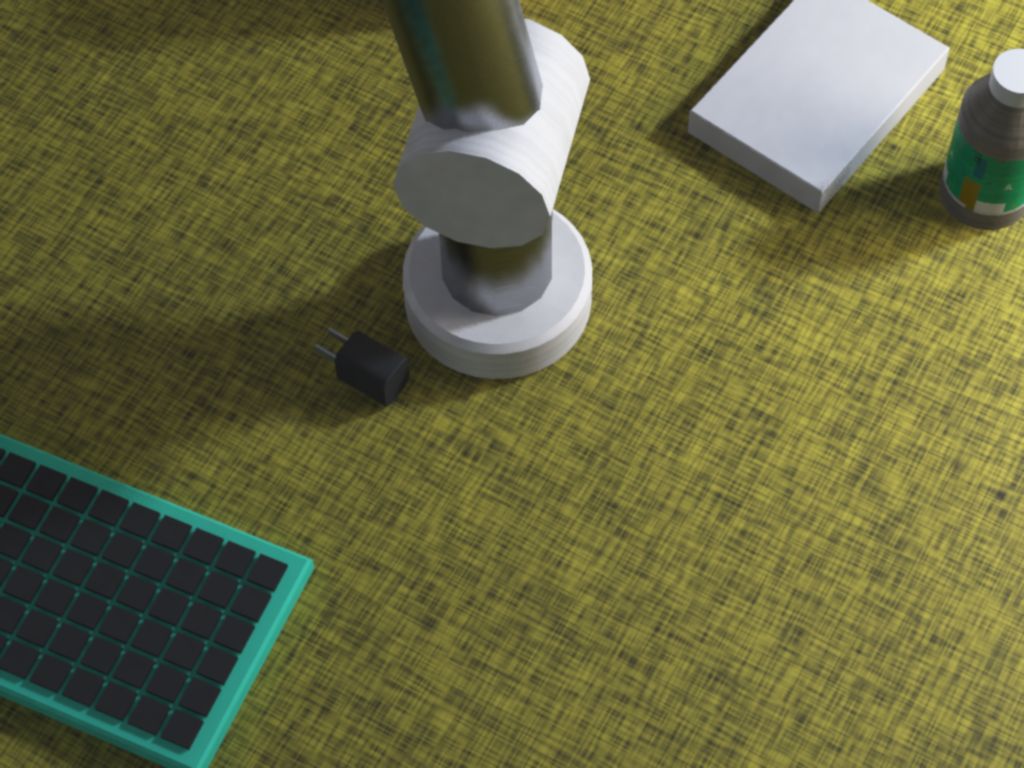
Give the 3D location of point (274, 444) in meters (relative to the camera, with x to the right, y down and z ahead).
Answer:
(-0.130, 0.033, 1.233)

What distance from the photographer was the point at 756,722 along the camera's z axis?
3.771 feet

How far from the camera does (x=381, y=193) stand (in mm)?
1315

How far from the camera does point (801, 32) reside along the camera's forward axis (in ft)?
4.406

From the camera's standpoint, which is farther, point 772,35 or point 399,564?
point 772,35

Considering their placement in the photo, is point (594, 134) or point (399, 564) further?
point (594, 134)

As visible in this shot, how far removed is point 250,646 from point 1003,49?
586mm

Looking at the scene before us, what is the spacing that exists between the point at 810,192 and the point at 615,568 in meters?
0.259

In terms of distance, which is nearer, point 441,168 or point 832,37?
point 441,168

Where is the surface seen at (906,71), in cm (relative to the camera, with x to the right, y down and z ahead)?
(23.3, -18.5, 132.7)

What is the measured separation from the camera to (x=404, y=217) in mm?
1307

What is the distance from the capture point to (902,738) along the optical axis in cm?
114.4

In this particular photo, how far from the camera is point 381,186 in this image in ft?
4.324

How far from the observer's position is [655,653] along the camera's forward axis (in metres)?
1.169

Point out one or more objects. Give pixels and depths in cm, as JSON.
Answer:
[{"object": "charger", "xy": [369, 366], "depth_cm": 122.5}]

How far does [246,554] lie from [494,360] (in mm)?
173

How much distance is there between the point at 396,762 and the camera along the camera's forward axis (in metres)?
1.141

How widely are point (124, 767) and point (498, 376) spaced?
0.964ft
